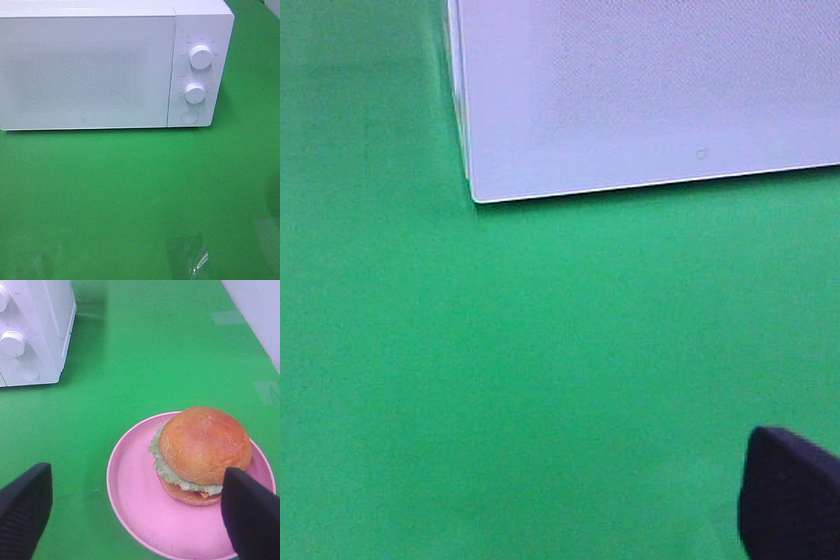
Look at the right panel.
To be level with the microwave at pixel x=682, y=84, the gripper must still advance 41.4 centimetres.
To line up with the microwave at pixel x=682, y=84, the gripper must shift right.
